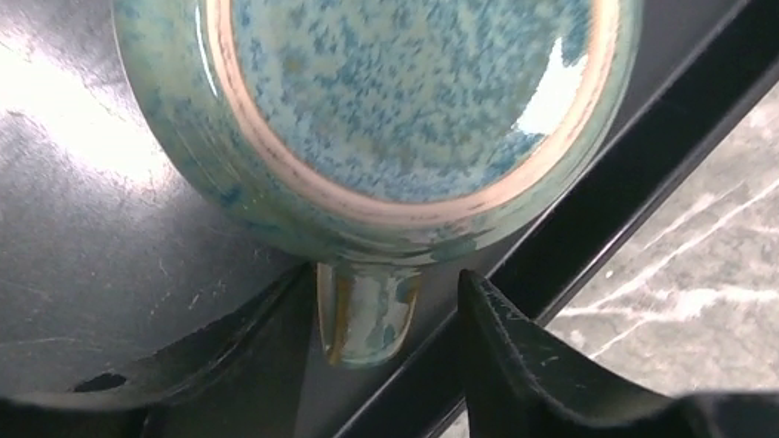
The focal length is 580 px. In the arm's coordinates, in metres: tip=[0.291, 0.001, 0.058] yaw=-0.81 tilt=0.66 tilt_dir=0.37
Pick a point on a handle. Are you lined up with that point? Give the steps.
Handle: pixel (366, 318)
Where the gripper would land, going straight down: (350, 224)
Offset right in the picture ≈ -0.006 m (measured parallel to the ground, though from here the point appears right of the landing spot)
Offset up in the picture ≈ -0.009 m
Picture right, in the arm's axes = (cos(yaw), sin(yaw)) = (cos(-0.81), sin(-0.81)) = (0.689, -0.724)
Picture up, in the arm's axes = (-sin(yaw), cos(yaw)) = (0.724, 0.689)
Move = offset right × picture right + offset up × picture up = -0.006 × (0.689, -0.724) + (-0.009) × (0.724, 0.689) = (-0.011, -0.002) m
Goal = tip + move = (0.291, 0.001) + (-0.011, -0.002) = (0.280, -0.001) m
Distance to move = √((-0.011)² + (-0.002)²) = 0.011 m
Lined up (within 0.02 m)? 0.011 < 0.02, so yes
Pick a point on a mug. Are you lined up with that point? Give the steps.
Mug: pixel (378, 45)
Where the gripper would land, going straight down: (350, 224)
Offset right in the picture ≈ -0.013 m (measured parallel to the ground, though from here the point appears right of the landing spot)
Offset up in the picture ≈ 0.058 m
Picture right, in the arm's axes = (cos(yaw), sin(yaw)) = (cos(-0.81), sin(-0.81)) = (0.689, -0.724)
Picture up, in the arm's axes = (-sin(yaw), cos(yaw)) = (0.724, 0.689)
Move = offset right × picture right + offset up × picture up = -0.013 × (0.689, -0.724) + 0.058 × (0.724, 0.689) = (0.033, 0.049) m
Goal = tip + move = (0.291, 0.001) + (0.033, 0.049) = (0.324, 0.050) m
Distance to move = √(0.033² + 0.049²) = 0.059 m
Lined up (within 0.02 m)? 0.059 ≥ 0.02, so no
